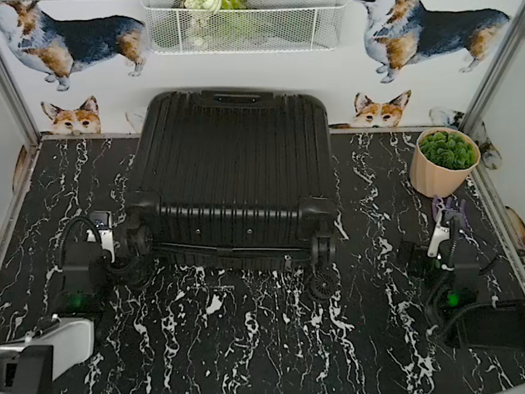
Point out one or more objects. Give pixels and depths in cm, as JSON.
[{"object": "green artificial succulent plant", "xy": [448, 150], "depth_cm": 104.7}, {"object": "peach plastic flower pot", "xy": [432, 180], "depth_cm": 103.9}]
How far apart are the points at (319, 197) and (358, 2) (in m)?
0.472
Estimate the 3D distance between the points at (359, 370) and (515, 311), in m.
0.396
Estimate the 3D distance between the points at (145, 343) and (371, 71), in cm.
82.3
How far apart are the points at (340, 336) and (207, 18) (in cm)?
66.2
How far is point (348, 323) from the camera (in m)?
0.906
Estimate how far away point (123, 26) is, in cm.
104.8
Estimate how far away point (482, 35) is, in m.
1.073
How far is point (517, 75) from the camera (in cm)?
109.6
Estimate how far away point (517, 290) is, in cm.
94.8
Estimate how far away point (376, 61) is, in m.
1.132
